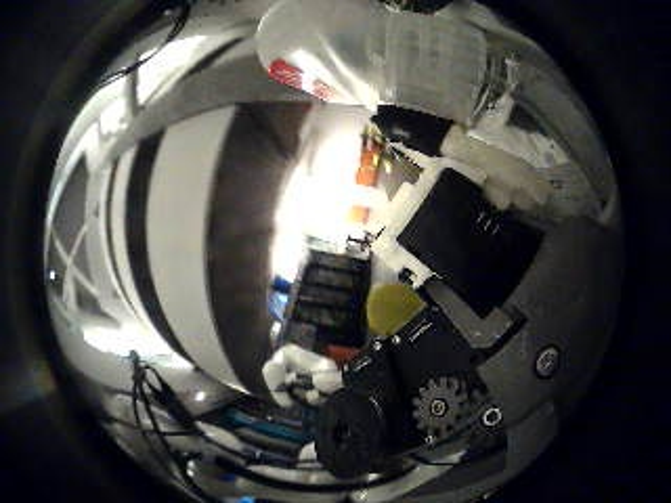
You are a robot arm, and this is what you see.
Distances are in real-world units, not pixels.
pixel (340, 219) / pixel (328, 179) distance: 1.51 metres.
closest to lens, pixel (248, 191) or pixel (328, 179): Pixel (248, 191).
pixel (252, 193) range from camera: 2.09 metres.
pixel (340, 219) camera depth: 5.83 metres.
pixel (300, 319) observed depth: 3.68 metres.
